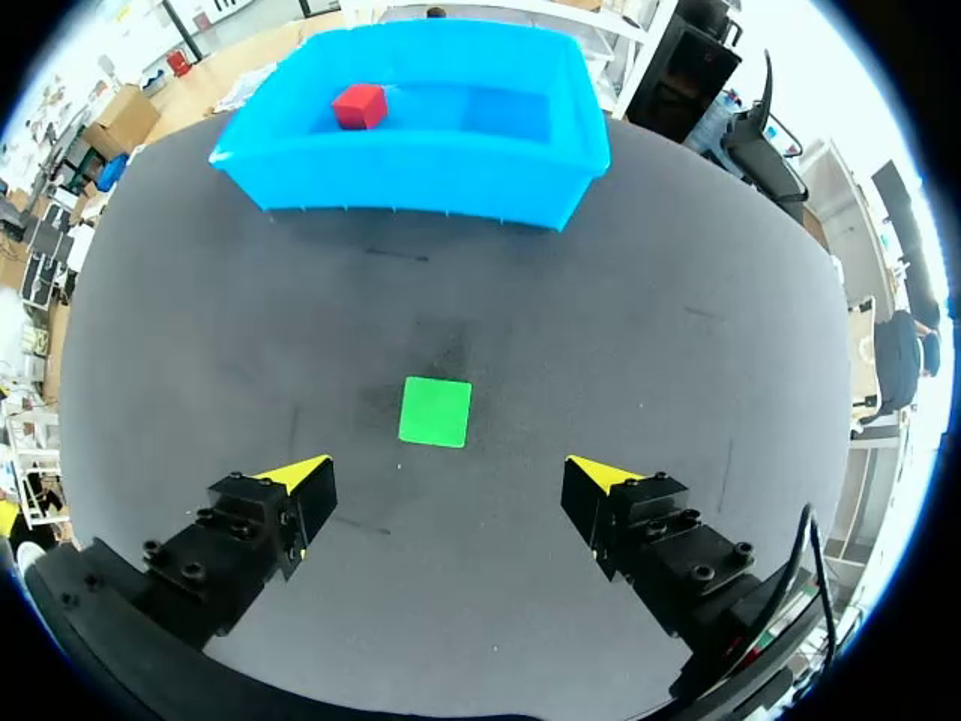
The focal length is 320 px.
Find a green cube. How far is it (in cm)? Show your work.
Location: (436, 410)
Opposite edges: (430, 446), (439, 378)
Apparent span = sqrt((439 - 430)**2 + (446 - 378)**2) = 69 px
Physical span ~ 2.9 cm
Depth = focal length * physical span / apparent span = 320 * 2.9 / 69 = 13.4 cm
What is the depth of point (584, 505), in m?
0.089
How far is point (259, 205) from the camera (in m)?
0.175
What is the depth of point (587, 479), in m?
0.090
